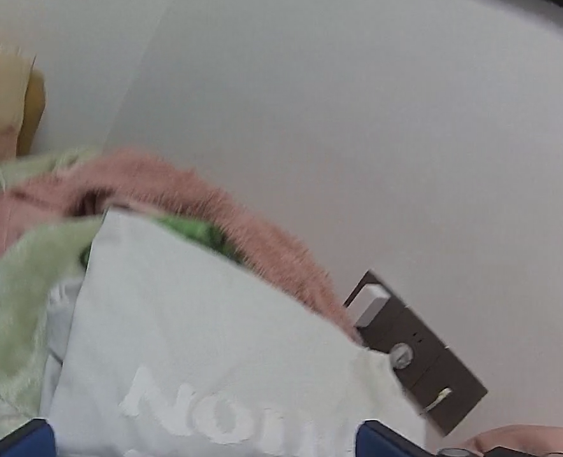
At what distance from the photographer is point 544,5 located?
61.0cm

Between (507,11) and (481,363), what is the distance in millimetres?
542

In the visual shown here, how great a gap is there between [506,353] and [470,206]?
21.3cm

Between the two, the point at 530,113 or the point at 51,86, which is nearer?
the point at 530,113

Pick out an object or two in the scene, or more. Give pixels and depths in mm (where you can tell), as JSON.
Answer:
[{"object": "dark wall socket panel", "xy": [425, 358], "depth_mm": 628}, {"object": "fuzzy pink blanket", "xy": [151, 186], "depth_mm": 544}, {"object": "pale green fleece blanket", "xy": [11, 326]}]

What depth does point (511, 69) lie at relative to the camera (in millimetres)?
646

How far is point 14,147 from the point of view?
952 millimetres

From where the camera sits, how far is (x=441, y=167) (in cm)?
71.3

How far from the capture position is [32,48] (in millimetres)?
1105

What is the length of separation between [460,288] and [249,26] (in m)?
0.773

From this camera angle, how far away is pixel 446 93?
2.367 feet

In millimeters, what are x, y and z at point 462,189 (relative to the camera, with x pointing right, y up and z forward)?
(270, 65, 682)

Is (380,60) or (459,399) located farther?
(380,60)

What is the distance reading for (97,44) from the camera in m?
1.226

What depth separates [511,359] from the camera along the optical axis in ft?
1.902

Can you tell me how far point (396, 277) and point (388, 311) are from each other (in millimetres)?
74

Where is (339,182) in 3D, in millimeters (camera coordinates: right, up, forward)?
(103, 81, 841)

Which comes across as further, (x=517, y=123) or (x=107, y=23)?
(x=107, y=23)
